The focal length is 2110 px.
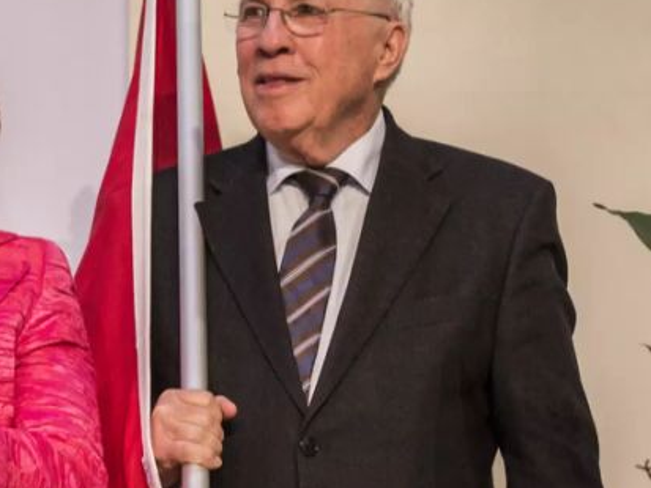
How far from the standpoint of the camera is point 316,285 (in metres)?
3.06

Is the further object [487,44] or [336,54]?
[487,44]

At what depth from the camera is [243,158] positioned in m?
3.24

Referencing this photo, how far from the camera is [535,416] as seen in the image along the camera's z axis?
298 centimetres

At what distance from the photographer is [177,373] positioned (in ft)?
10.2

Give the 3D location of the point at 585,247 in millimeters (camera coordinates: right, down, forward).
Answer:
(483, 7, 3930)

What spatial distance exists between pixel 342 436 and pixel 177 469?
0.79 feet

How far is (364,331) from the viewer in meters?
2.97

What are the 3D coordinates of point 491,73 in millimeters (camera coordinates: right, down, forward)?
(308, -318, 3940)

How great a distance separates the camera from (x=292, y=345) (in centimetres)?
301

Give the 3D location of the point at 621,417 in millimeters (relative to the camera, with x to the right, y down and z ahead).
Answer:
(545, 320, 3884)

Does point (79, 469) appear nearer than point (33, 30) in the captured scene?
Yes

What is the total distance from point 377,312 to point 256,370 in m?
0.19

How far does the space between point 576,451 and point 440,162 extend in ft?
1.63

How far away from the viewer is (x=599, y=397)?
12.8ft

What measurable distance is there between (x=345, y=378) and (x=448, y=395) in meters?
0.15

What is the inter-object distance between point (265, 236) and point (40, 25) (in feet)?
2.63

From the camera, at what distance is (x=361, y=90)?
3220mm

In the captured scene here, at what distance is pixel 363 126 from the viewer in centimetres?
325

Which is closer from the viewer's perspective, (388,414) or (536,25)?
(388,414)

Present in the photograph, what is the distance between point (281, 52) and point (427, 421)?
62cm
